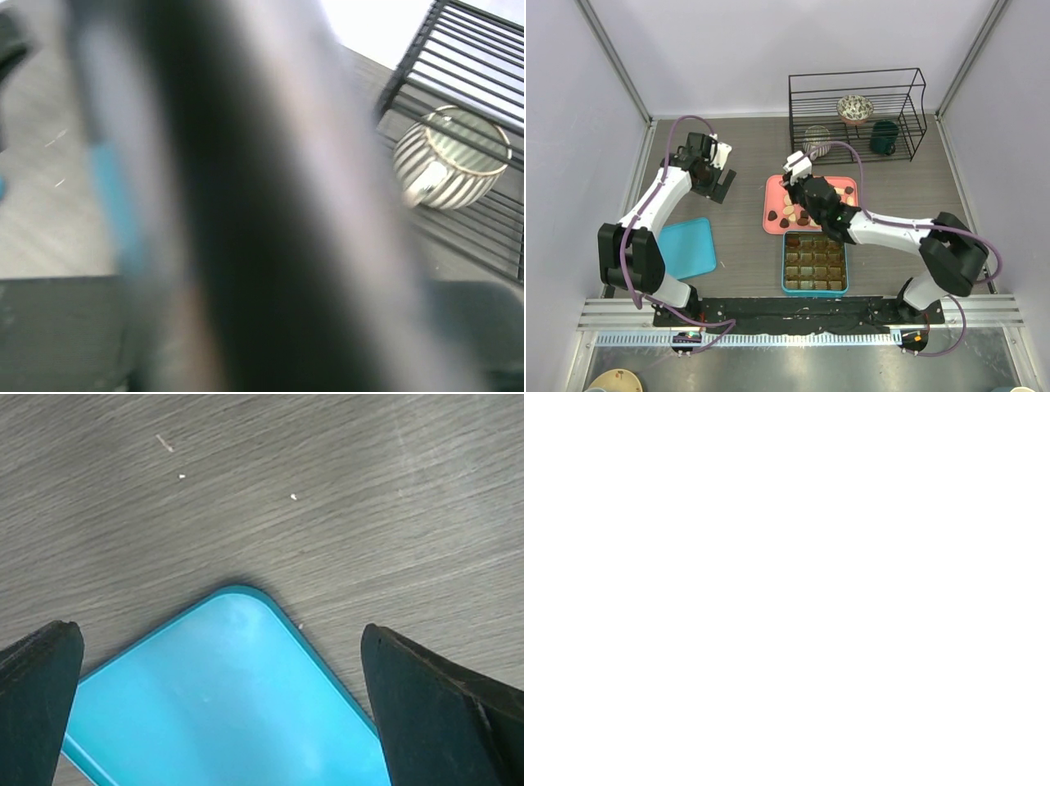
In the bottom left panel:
Compute the lateral displacement of the flat teal lid at pixel (230, 733) from the center of the fingertips. Use a full sentence. Measured left/right from the fingertips, the flat teal lid at pixel (230, 733) sits 0.003 m right.
How far forward, along the gripper's axis, is the flat teal lid at pixel (230, 733) from the tips of the jaws? Use a full sentence. Along the tool axis, the flat teal lid at pixel (230, 733) sits beyond the tool tip by 0.039 m.
